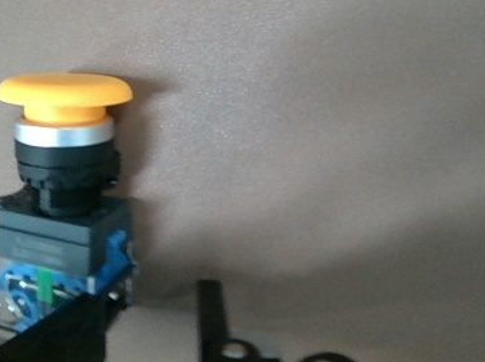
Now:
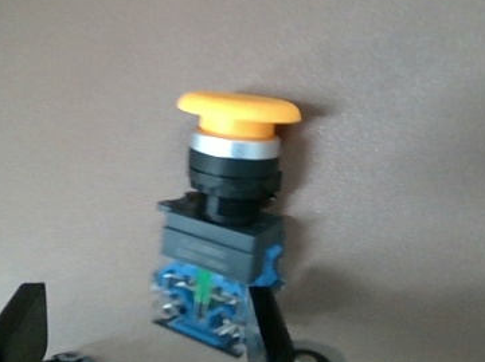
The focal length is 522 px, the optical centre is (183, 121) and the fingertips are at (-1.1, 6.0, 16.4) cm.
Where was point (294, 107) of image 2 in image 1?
[124, 85]
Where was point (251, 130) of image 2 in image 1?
[79, 115]
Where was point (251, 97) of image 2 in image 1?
[75, 77]
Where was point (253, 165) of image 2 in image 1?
[83, 152]
